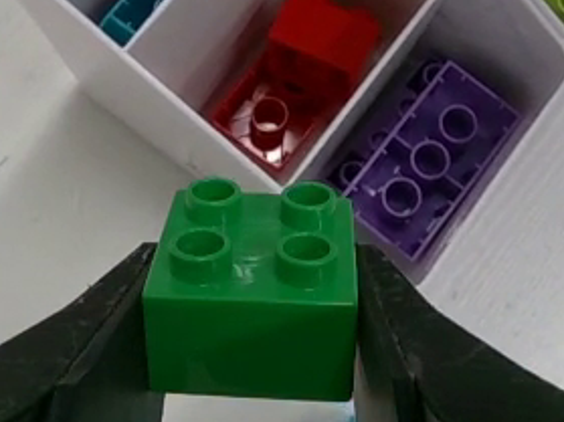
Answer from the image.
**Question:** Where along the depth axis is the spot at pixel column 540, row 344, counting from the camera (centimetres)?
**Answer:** Depth: 29.7cm.

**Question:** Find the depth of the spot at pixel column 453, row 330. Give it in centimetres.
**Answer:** That's 9.9cm.

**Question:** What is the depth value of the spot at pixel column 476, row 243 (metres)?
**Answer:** I'd say 0.302m.

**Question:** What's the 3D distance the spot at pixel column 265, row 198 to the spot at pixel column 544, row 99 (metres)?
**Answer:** Somewhere around 0.144m.

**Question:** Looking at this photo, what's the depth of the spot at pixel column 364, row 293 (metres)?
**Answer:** Approximately 0.116m.

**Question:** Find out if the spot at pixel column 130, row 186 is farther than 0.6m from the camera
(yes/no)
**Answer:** no

